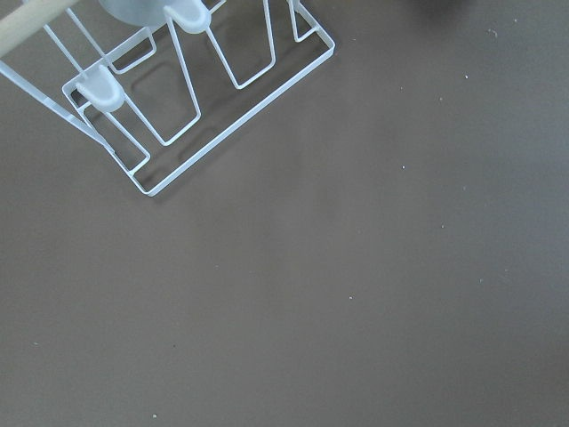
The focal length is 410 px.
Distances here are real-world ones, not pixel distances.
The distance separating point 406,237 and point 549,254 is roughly 5.3 in.
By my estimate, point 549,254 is 15.1 in from the camera.
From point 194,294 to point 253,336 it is 2.6 in.
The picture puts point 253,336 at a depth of 14.5 in.
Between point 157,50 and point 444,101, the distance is 11.0 in.
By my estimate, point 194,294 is 14.7 in from the camera.
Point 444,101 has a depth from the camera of 15.6 in.
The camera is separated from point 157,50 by 15.5 in.
